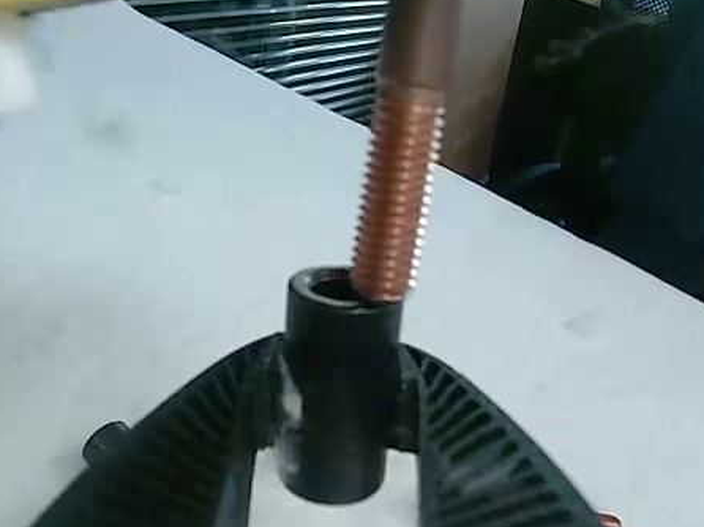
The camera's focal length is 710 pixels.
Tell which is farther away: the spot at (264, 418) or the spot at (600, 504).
spot at (600, 504)
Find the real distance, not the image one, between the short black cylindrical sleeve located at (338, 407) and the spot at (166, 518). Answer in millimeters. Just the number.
40
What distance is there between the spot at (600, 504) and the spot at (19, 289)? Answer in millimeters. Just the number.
262
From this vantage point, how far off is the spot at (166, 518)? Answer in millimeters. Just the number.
87
